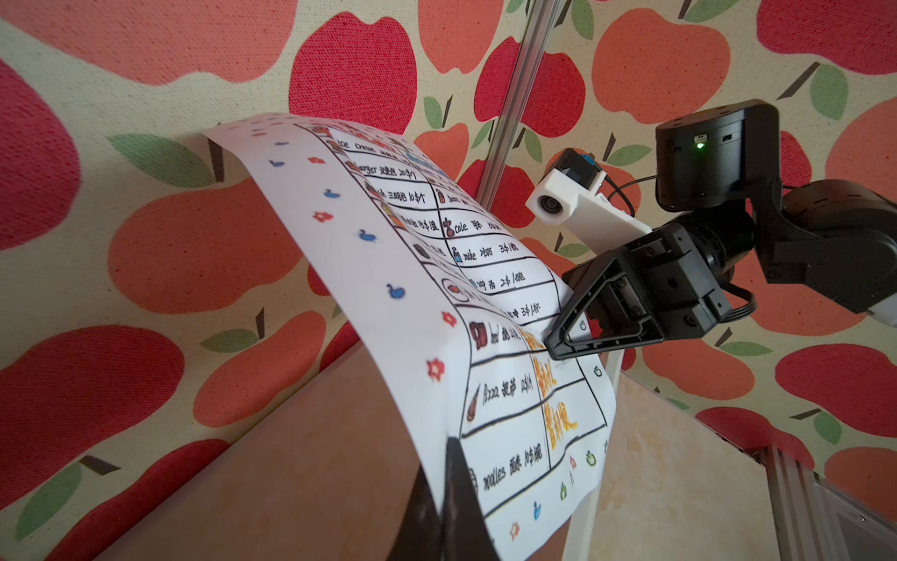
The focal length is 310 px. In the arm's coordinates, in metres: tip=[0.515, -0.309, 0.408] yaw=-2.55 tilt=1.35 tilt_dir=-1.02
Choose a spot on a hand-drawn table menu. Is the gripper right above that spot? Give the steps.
Hand-drawn table menu: at (450, 298)
Going straight down, the gripper lands at: (442, 452)
Offset right in the image ≈ 0.000 m
Offset up in the image ≈ 0.045 m
Image right, in the arm's axes = (cos(yaw), sin(yaw)) = (cos(-2.55), sin(-2.55)) = (-0.830, -0.558)
Image up, in the arm's axes = (-sin(yaw), cos(yaw)) = (0.558, -0.830)
Move = offset right × image right + offset up × image up = 0.000 × (-0.830, -0.558) + 0.045 × (0.558, -0.830) = (0.025, -0.037) m
Target = tip + move = (0.515, -0.309) + (0.025, -0.037) = (0.540, -0.346) m
Distance to move = √(0.025² + (-0.037)²) = 0.045 m
Lined up (within 0.02 m)? 0.045 ≥ 0.02, so no
